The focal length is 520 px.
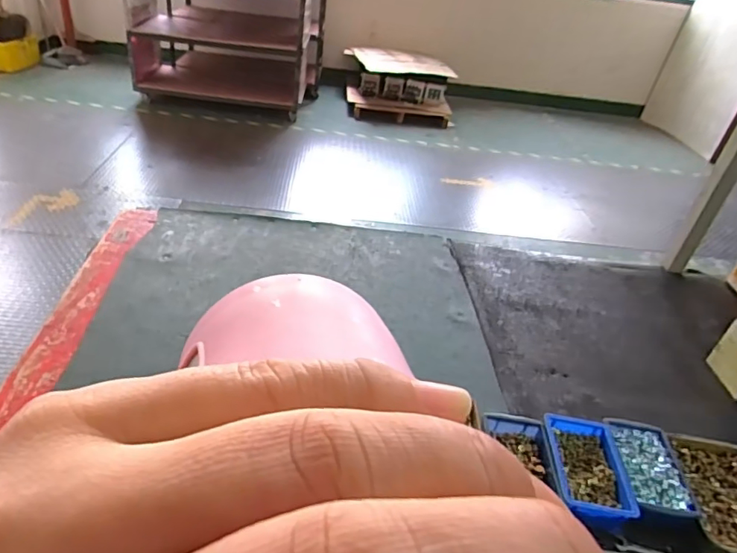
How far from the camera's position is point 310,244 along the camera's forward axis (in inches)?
47.51

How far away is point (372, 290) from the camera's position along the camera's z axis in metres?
1.092

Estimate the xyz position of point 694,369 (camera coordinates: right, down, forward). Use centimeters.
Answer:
(63.3, 17.9, 105.8)

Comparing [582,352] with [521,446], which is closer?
[521,446]

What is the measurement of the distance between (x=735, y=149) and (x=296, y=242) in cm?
96.0

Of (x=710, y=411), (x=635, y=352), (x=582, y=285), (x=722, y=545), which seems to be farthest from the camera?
(x=582, y=285)

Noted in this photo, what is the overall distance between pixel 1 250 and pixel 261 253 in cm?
179.7

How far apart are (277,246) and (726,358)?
3.021 ft

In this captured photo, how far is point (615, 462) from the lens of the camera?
30.20 inches

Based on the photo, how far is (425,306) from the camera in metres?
1.068

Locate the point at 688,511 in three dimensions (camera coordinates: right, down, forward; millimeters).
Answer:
(419, 308, 717)

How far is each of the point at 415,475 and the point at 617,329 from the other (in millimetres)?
1169

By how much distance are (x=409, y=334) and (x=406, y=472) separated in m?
0.928

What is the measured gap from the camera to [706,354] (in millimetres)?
1079

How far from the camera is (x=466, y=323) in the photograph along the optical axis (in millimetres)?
1043

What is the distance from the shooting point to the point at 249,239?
3.845ft

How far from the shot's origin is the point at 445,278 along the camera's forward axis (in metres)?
1.166

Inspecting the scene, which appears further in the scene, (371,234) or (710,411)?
(371,234)

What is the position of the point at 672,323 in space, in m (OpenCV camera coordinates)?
(0.656, 0.099, 1.172)

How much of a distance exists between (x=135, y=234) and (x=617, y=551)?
1051mm

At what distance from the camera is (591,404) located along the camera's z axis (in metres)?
0.942

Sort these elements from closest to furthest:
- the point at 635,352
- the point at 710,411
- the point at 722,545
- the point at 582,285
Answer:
the point at 722,545 < the point at 710,411 < the point at 635,352 < the point at 582,285
